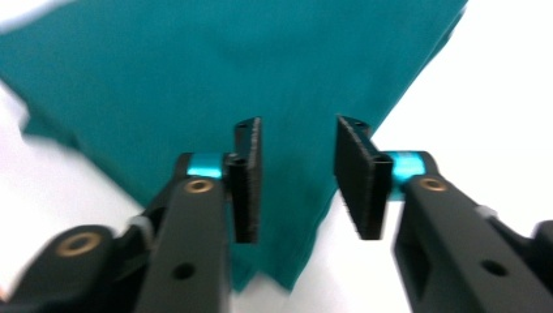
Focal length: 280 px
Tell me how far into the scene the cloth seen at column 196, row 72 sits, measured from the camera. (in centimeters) 17.5 centimeters
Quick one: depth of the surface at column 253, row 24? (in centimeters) 19.1 centimeters
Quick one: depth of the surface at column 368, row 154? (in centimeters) 8.3 centimeters
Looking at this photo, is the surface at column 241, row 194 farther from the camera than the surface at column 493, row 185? no
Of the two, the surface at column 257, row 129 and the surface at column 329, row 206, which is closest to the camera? the surface at column 257, row 129
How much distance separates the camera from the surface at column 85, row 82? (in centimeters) 17.0 centimeters
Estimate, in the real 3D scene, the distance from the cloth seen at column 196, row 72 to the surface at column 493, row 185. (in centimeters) 18.0 centimeters
